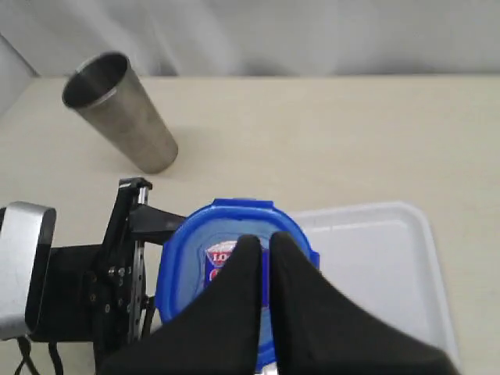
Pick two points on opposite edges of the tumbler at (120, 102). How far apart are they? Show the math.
Actual span ≈ 16.5 cm
Edge pixels: (79, 67), (177, 151)
Span in the image = √((177 − 79)² + (151 − 67)²) = 129 px
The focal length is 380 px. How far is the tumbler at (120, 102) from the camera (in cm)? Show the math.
Depth = focal length × actual span / span in the image = 380 × 16.5 / 129 = 48.6 cm
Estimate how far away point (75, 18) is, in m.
0.632
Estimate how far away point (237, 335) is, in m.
0.062
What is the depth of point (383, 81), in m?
0.514
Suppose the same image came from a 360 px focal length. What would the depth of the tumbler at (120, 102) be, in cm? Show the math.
Depth = focal length × actual span / span in the image = 360 × 16.5 / 129 = 46.0 cm
